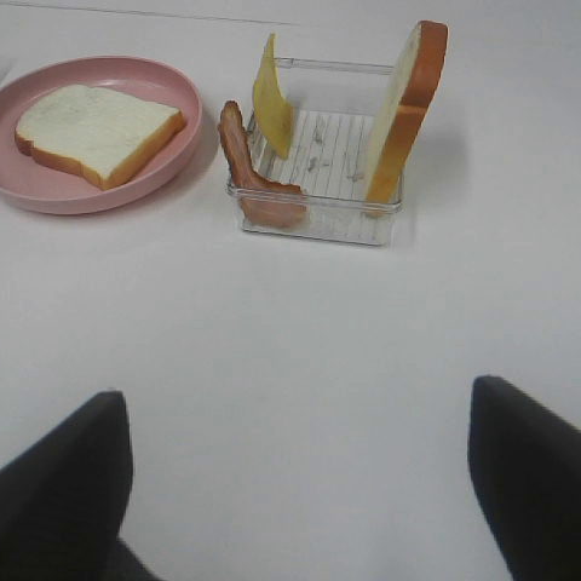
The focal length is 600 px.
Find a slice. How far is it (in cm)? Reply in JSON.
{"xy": [98, 133], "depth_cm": 52.9}
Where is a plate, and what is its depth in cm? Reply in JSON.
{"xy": [36, 188], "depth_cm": 51.4}
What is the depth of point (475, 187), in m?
0.521
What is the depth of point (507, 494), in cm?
10.4
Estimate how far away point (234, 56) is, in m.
0.656
